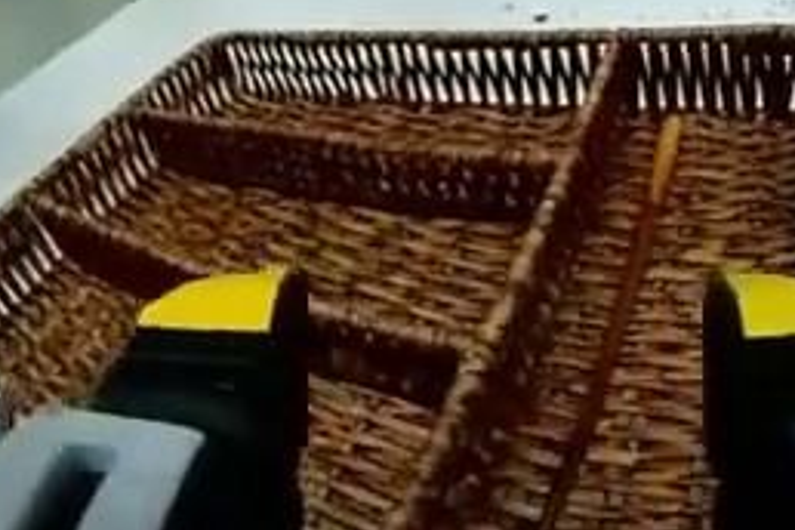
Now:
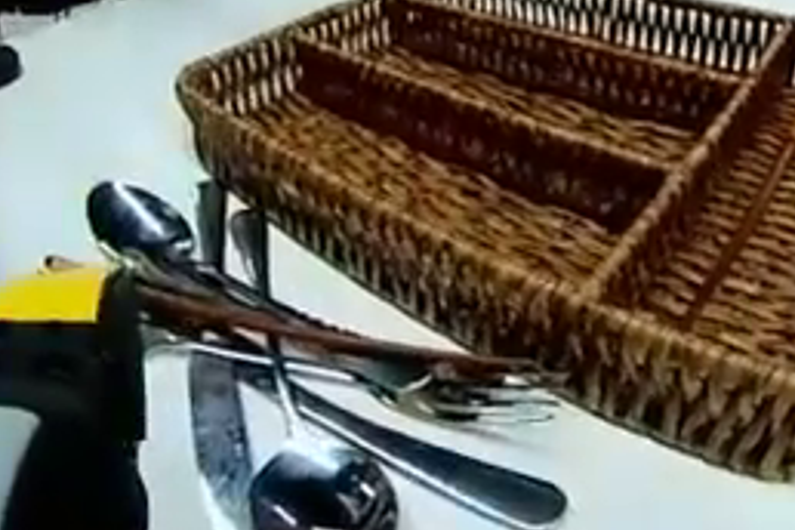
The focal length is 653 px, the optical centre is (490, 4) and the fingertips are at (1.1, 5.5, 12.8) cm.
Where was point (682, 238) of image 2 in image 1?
[519, 404]
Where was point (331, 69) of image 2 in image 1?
[77, 237]
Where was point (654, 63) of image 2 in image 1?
[451, 137]
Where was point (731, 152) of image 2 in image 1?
[569, 247]
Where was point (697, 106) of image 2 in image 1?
[511, 194]
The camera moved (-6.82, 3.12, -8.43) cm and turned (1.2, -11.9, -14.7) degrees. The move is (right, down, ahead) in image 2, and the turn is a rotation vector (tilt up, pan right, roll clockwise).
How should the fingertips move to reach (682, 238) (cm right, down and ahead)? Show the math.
In image 1: (519, 404)
Lens distortion: too large to triangulate
Depth by eye ≈ 25.0 cm
Right of the camera ≈ 7.9 cm
Down from the camera ≈ 9.7 cm
From the fingertips = (right, down, depth) - fingertips = (7.9, 9.7, 25.0) - (1.1, 5.5, 12.8) = (6.8, 4.2, 12.2) cm
If I closed now, would that point be between the fingertips? no
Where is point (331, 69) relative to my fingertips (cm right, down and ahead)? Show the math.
In image 1: (77, 237)
Lens distortion: too large to triangulate
Depth by eye ≈ 36.3 cm
Right of the camera ≈ -9.1 cm
Down from the camera ≈ 3.7 cm
From the fingertips = (right, down, depth) - fingertips = (-9.1, 3.7, 36.3) - (1.1, 5.5, 12.8) = (-10.2, -1.8, 23.5) cm
If I closed now, would that point be between the fingertips? no
